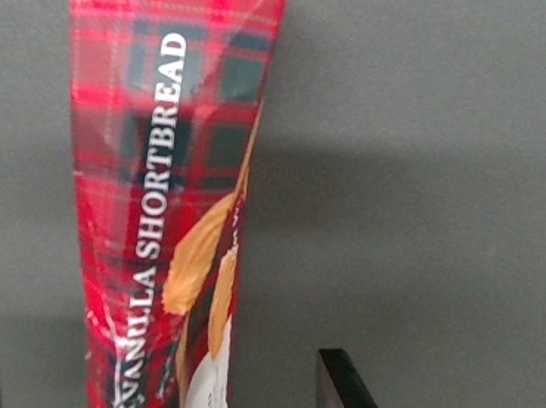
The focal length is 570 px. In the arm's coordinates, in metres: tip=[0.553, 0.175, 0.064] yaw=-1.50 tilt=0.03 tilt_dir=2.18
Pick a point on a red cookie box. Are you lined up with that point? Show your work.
Red cookie box: pixel (170, 139)
Going straight down, the gripper lands at: (153, 358)
Offset right in the picture ≈ 0.008 m
Offset up in the picture ≈ 0.069 m
Picture right, in the arm's axes = (cos(yaw), sin(yaw)) = (cos(-1.50), sin(-1.50)) = (0.071, -0.997)
Picture up, in the arm's axes = (-sin(yaw), cos(yaw)) = (0.997, 0.071)
Move = offset right × picture right + offset up × picture up = 0.008 × (0.071, -0.997) + 0.069 × (0.997, 0.071) = (0.069, -0.003) m
New position = tip + move = (0.553, 0.175) + (0.069, -0.003) = (0.622, 0.172) m
Length of the move = √(0.069² + (-0.003)²) = 0.069 m
Lined up (within 0.02 m)? 0.069 ≥ 0.02, so no
